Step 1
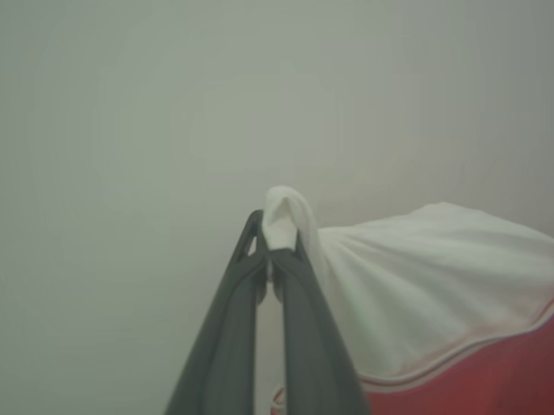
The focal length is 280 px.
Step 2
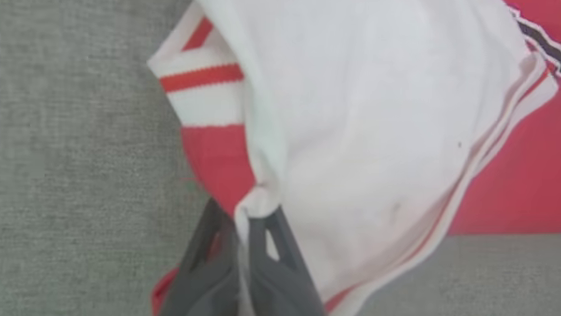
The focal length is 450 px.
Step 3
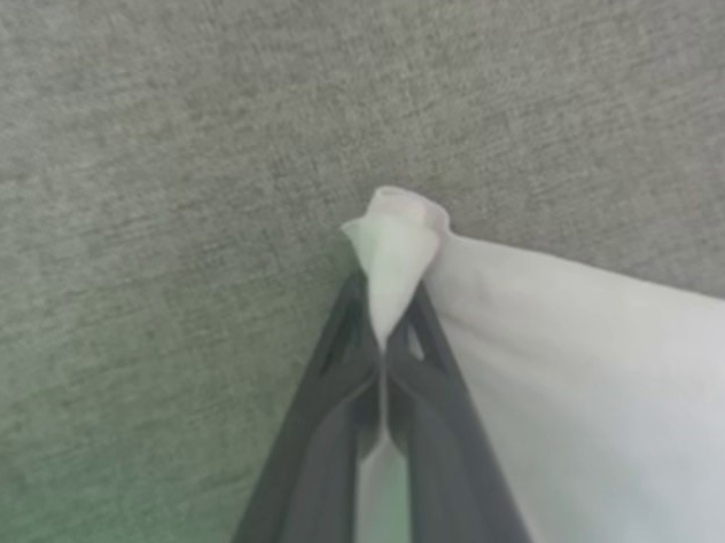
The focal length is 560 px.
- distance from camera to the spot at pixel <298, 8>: 8.6 cm
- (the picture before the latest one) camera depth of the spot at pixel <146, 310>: 14.7 cm
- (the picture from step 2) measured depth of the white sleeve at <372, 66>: 12.9 cm
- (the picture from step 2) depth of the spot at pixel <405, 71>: 13.4 cm
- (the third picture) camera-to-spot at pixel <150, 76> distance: 8.5 cm
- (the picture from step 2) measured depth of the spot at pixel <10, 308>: 13.3 cm
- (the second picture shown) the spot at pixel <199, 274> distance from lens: 7.8 cm
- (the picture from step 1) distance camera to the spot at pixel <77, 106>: 26.5 cm
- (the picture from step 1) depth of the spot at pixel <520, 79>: 26.0 cm
